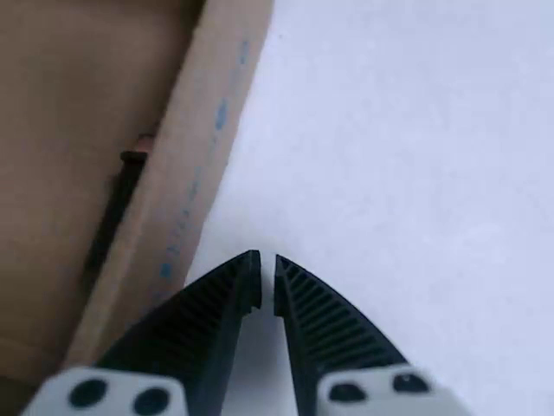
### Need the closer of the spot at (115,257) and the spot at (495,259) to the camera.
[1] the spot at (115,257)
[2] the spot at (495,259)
1

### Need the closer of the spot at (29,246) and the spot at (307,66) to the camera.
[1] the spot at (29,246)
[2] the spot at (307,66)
1

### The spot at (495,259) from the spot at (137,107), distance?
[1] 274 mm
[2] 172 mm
2

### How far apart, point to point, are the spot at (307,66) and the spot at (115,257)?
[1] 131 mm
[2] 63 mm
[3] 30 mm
1

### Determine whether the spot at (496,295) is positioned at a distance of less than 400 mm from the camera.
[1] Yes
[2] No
1

